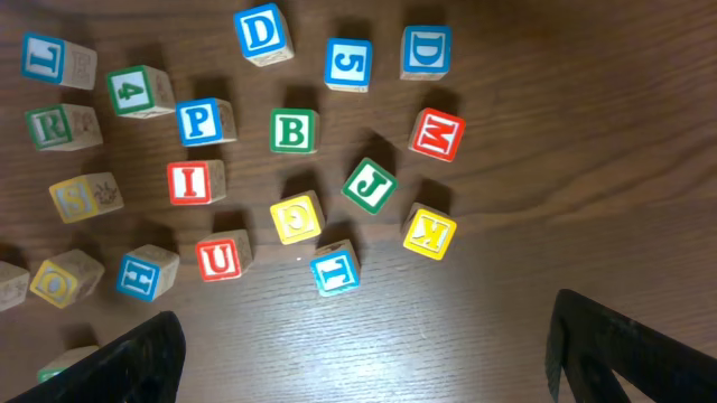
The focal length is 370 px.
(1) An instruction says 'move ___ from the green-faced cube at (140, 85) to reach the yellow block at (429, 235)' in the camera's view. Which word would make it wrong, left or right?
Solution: Left
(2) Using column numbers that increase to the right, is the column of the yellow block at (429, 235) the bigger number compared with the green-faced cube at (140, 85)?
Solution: Yes
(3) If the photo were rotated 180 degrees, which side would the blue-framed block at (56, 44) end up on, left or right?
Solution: Right
